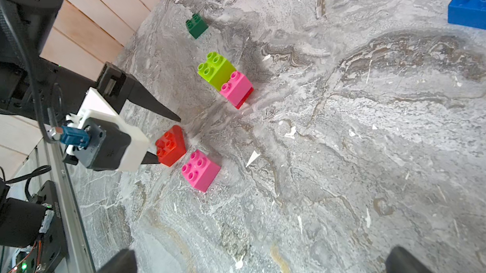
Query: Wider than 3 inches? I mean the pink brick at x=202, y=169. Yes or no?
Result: No.
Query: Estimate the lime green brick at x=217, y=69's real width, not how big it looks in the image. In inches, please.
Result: About 1.4 inches.
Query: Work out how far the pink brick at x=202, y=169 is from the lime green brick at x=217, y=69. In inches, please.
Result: I get 4.2 inches.
